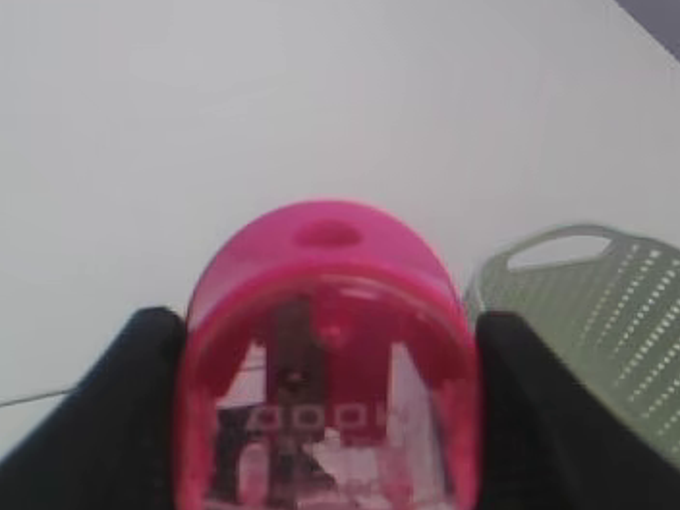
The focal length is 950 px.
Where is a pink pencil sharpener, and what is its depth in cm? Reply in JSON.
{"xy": [329, 433], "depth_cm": 10.8}
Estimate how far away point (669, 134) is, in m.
0.756
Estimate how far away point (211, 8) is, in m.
0.675
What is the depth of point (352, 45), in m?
0.702
